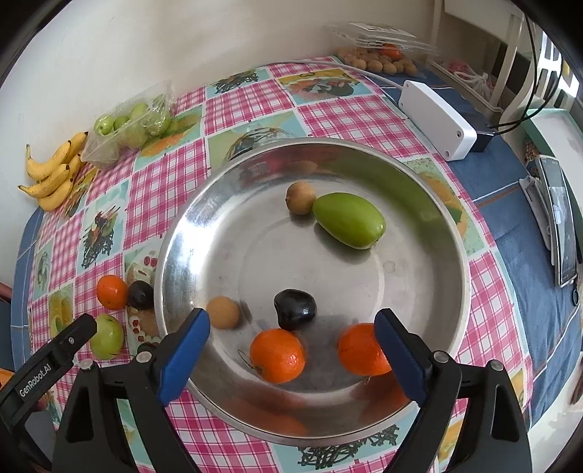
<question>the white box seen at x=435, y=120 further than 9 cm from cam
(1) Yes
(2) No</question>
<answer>1</answer>
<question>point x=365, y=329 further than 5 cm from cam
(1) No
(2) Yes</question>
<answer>2</answer>
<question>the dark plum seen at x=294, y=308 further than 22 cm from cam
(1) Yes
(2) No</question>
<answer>2</answer>
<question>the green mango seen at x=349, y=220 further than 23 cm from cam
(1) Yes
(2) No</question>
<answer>2</answer>
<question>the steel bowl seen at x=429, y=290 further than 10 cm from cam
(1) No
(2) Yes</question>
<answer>2</answer>
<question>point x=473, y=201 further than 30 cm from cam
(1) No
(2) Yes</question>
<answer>1</answer>
